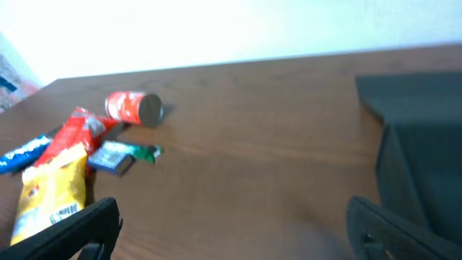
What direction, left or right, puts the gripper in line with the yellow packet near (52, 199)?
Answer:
Left.
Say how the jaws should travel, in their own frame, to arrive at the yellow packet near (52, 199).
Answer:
Left: 10.3 inches; down: 6.5 inches; forward: 7.7 inches.
